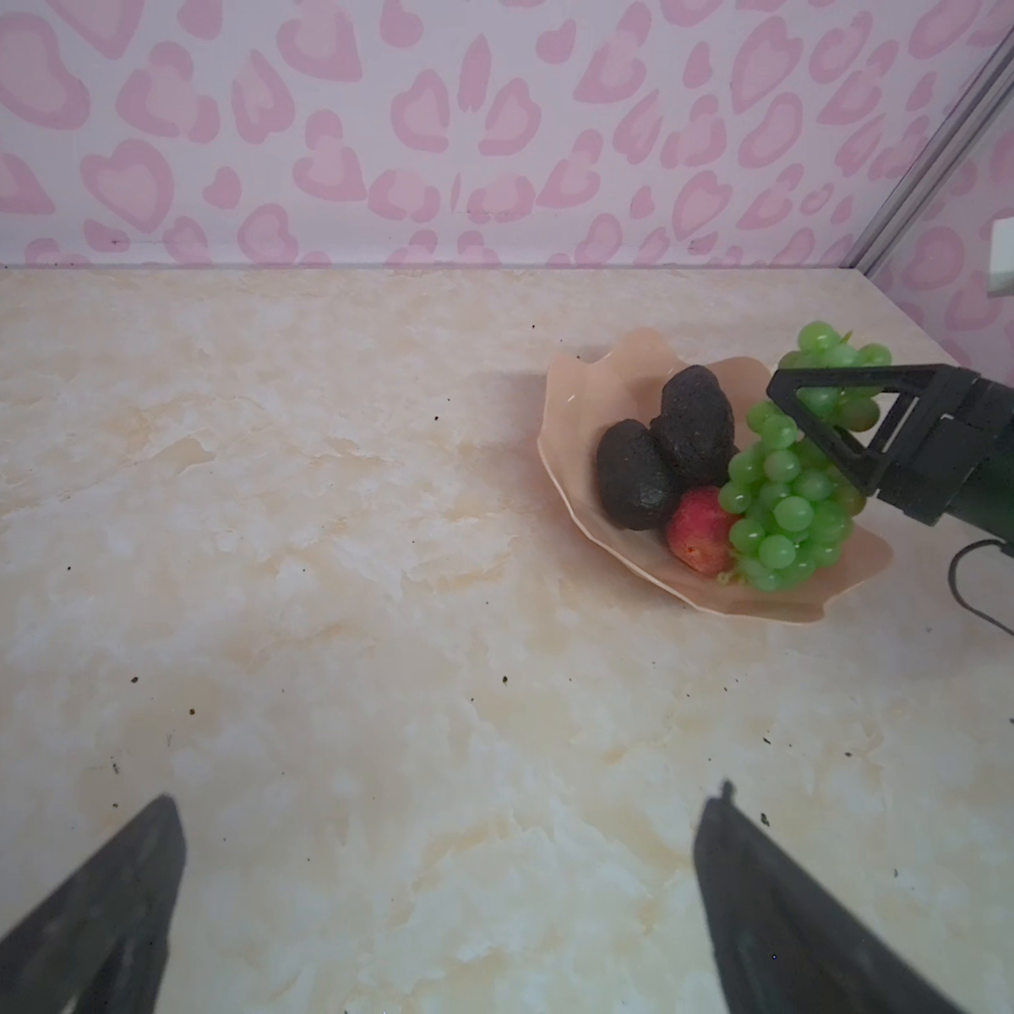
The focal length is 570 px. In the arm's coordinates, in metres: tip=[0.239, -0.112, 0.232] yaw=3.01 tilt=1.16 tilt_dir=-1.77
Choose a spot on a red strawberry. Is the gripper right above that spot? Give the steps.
Red strawberry: pixel (697, 531)
Where the gripper would land: (354, 946)
Offset right in the image ~ 0.208 m
Offset up in the image ~ 0.209 m
Image right, in the arm's axes = (cos(yaw), sin(yaw)) = (cos(3.01), sin(3.01)) = (-0.991, 0.131)
Image up, in the arm's axes = (-sin(yaw), cos(yaw)) = (-0.131, -0.991)
Move = offset right * image right + offset up * image up = 0.208 * (-0.991, 0.131) + 0.209 * (-0.131, -0.991) = (-0.234, -0.180) m
Goal = tip + move = (0.239, -0.112) + (-0.234, -0.180) = (0.005, -0.292) m
Distance to move = sqrt((-0.234)**2 + (-0.180)**2) = 0.295 m
Lined up (within 0.02 m)? 0.295 >= 0.02, so no
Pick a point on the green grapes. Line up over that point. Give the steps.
Green grapes: pixel (782, 509)
Where the gripper would land: (354, 946)
Offset right in the image ~ 0.227 m
Offset up in the image ~ 0.187 m
Image right, in the arm's axes = (cos(yaw), sin(yaw)) = (cos(3.01), sin(3.01)) = (-0.991, 0.131)
Image up, in the arm's axes = (-sin(yaw), cos(yaw)) = (-0.131, -0.991)
Move = offset right * image right + offset up * image up = 0.227 * (-0.991, 0.131) + 0.187 * (-0.131, -0.991) = (-0.249, -0.156) m
Goal = tip + move = (0.239, -0.112) + (-0.249, -0.156) = (-0.010, -0.268) m
Distance to move = sqrt((-0.249)**2 + (-0.156)**2) = 0.294 m
Lined up before moving (within 0.02 m)? 0.294 >= 0.02, so no
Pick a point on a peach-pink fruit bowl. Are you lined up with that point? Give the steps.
Peach-pink fruit bowl: pixel (610, 360)
Where the gripper would land: (354, 946)
Offset right in the image ~ 0.173 m
Offset up in the image ~ 0.360 m
Image right, in the arm's axes = (cos(yaw), sin(yaw)) = (cos(3.01), sin(3.01)) = (-0.991, 0.131)
Image up, in the arm's axes = (-sin(yaw), cos(yaw)) = (-0.131, -0.991)
Move = offset right * image right + offset up * image up = 0.173 * (-0.991, 0.131) + 0.360 * (-0.131, -0.991) = (-0.219, -0.334) m
Goal = tip + move = (0.239, -0.112) + (-0.219, -0.334) = (0.020, -0.446) m
Distance to move = sqrt((-0.219)**2 + (-0.334)**2) = 0.399 m
Lined up (within 0.02 m)? 0.399 >= 0.02, so no
